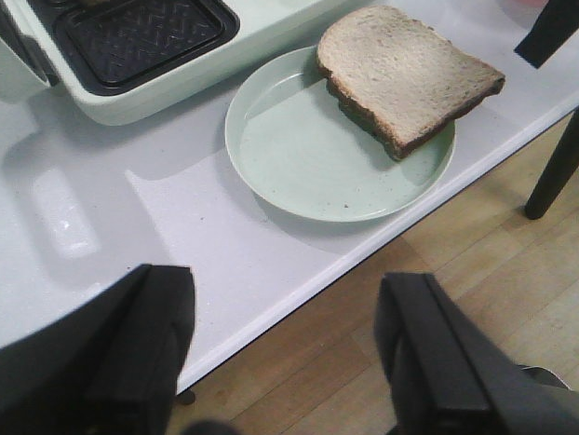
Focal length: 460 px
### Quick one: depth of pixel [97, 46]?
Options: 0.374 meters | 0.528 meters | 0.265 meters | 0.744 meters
0.374 meters

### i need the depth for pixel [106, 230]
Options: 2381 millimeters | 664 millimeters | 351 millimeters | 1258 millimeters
351 millimeters

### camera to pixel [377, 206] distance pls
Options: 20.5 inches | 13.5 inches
13.5 inches

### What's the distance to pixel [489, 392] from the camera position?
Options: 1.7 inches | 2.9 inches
2.9 inches

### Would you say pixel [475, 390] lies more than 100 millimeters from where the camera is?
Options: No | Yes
No

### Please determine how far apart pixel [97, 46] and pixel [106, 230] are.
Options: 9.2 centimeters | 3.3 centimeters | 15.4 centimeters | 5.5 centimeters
15.4 centimeters

